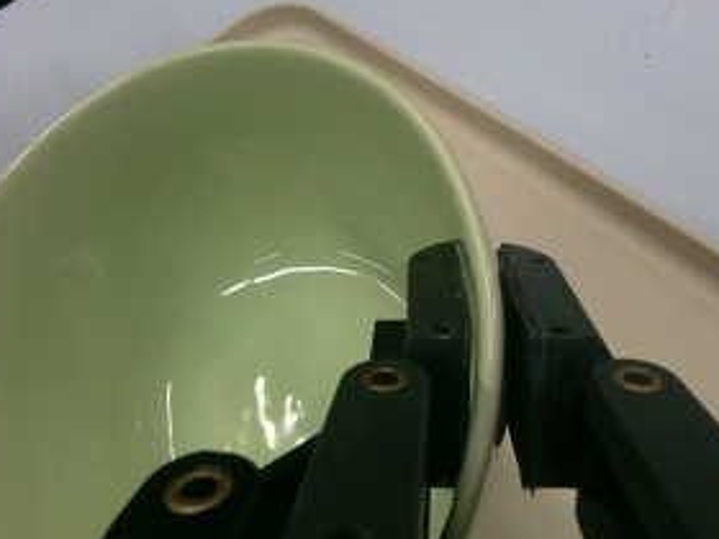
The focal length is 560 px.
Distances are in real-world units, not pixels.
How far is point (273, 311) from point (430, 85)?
14.7 centimetres

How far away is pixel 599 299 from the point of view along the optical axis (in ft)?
0.60

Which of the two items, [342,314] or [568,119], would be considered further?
[568,119]

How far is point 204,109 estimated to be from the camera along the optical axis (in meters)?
0.12

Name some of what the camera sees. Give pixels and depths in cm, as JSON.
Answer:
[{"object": "tray", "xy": [707, 334], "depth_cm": 16.6}, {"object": "green bowl", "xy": [204, 296], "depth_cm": 14.2}]

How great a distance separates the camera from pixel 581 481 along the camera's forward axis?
0.07 meters

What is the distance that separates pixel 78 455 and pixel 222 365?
0.03m

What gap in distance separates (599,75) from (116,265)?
202mm

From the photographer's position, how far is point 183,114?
11.6cm

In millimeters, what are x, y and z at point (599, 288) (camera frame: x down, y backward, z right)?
(7, -185, 83)

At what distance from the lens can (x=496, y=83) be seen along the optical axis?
0.800 feet

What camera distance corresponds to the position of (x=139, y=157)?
4.82 inches

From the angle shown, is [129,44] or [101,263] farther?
[129,44]

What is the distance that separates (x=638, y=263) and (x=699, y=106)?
0.08 metres

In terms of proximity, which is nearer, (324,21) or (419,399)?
(419,399)

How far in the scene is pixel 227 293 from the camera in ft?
0.47

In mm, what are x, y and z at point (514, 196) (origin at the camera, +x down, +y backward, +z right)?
(-29, -212, 61)

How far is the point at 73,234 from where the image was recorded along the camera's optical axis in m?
0.12
